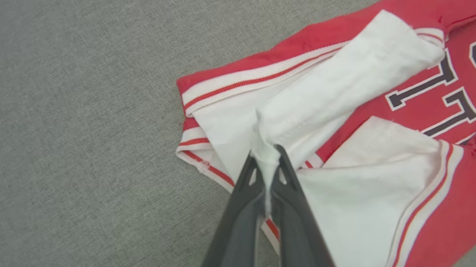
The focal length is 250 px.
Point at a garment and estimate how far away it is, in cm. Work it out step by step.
Pixel: (415, 98)
Edge pixels: (361, 10), (461, 256)
Apparent span = √((461 - 361)² + (256 - 10)²) = 266 px
True span ≈ 18.8 cm
Depth = focal length × true span / apparent span = 250 × 18.8 / 266 = 17.7 cm
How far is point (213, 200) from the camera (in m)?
0.167
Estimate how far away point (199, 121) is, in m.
0.166
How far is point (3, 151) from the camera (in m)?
0.172
